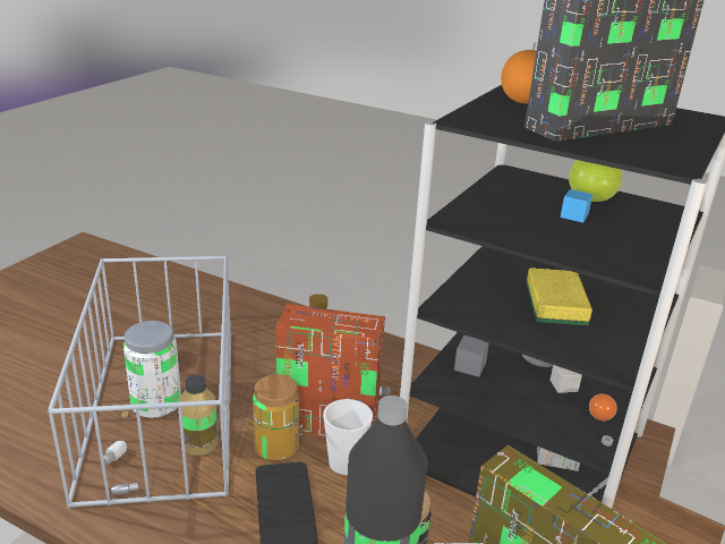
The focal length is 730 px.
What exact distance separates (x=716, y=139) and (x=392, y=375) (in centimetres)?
68.3

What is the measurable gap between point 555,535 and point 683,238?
384 mm

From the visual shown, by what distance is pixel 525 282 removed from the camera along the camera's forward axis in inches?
43.30

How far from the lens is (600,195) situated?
1010 mm

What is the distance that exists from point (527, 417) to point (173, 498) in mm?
514

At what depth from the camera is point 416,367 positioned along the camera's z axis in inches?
53.60

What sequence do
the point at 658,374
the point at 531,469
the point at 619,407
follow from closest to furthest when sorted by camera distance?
1. the point at 531,469
2. the point at 619,407
3. the point at 658,374

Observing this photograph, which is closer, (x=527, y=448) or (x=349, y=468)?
(x=349, y=468)

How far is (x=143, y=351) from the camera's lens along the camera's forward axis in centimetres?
113.7

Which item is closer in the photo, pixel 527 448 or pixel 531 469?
pixel 531 469

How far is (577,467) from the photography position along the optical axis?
3.709ft

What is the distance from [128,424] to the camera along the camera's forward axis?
1.187m

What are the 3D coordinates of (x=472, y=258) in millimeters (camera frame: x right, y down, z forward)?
(174, -21, 1160)

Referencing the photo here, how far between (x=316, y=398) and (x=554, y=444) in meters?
0.366

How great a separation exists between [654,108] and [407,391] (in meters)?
0.502

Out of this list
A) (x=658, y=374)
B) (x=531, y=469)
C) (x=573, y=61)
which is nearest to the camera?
(x=573, y=61)

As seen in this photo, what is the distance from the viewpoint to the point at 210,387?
1.282 m

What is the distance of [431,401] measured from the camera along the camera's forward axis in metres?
1.055

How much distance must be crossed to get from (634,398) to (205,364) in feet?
2.512

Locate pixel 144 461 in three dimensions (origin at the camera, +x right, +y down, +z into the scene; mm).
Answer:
(-299, 260, 1008)

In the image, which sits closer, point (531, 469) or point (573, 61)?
point (573, 61)

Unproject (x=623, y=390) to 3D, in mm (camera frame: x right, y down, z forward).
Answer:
(391, 177, 1100)

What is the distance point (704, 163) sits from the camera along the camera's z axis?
0.799 meters
